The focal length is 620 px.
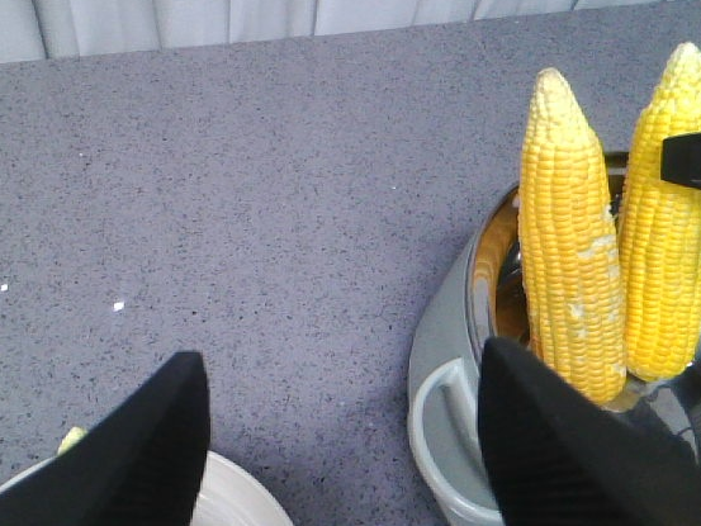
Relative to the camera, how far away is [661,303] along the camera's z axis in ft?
1.140

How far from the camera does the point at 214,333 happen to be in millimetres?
419

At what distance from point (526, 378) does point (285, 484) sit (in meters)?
0.301

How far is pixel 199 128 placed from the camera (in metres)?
0.521

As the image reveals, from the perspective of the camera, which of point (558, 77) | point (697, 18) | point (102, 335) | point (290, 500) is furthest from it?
point (697, 18)

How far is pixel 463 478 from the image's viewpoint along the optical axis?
0.899 feet

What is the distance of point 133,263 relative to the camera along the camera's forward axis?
441mm

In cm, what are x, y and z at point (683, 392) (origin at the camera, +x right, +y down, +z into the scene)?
(21.2, 8.2, 41.1)

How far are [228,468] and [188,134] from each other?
283 mm

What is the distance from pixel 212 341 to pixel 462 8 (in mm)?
448

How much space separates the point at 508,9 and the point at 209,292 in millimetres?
464

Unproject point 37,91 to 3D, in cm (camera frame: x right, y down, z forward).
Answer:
(-26.0, -14.2, 51.6)

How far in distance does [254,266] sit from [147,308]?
0.078m

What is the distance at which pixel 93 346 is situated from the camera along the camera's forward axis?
40.2 cm

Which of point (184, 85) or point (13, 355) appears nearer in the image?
point (13, 355)

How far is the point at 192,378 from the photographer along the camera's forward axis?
0.105 meters

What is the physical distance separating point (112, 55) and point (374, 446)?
407 millimetres

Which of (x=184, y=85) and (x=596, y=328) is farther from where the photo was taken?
(x=184, y=85)

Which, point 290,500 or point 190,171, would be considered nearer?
point 290,500

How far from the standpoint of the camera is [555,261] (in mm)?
315

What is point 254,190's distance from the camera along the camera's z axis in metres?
0.493

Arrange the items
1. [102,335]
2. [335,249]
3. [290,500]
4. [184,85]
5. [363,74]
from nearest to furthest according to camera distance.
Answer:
[290,500] < [102,335] < [335,249] < [184,85] < [363,74]

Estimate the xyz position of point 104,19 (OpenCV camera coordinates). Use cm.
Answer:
(-20.8, -20.7, 52.4)
